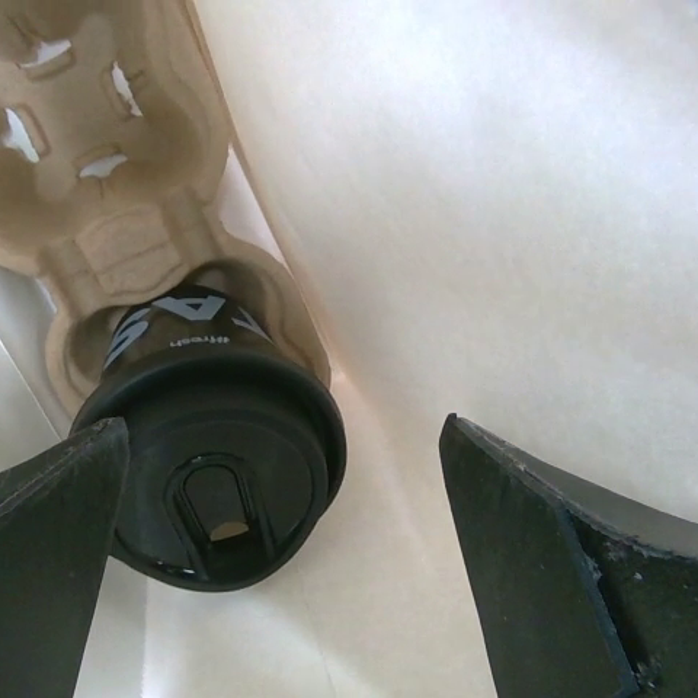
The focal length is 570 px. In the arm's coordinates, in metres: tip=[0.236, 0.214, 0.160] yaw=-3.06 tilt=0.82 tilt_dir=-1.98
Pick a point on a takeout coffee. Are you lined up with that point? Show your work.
Takeout coffee: pixel (226, 466)
Spot straight below the gripper: (245, 404)
Gap right in the image ~ -0.007 m
Gap up in the image ~ -0.019 m
Image right, in the arm's axes = (cos(yaw), sin(yaw)) = (cos(-3.06), sin(-3.06)) = (-0.997, -0.082)
Image up, in the arm's axes = (-sin(yaw), cos(yaw)) = (0.082, -0.997)
Move = gap right * image right + gap up * image up = -0.007 * (-0.997, -0.082) + (-0.019) * (0.082, -0.997) = (0.005, 0.020) m
New position = tip + move = (0.236, 0.214) + (0.005, 0.020) = (0.241, 0.234) m
Length of the move = sqrt(0.005**2 + 0.020**2) = 0.021 m
Lined up (within 0.02 m)? 0.021 >= 0.02, so no
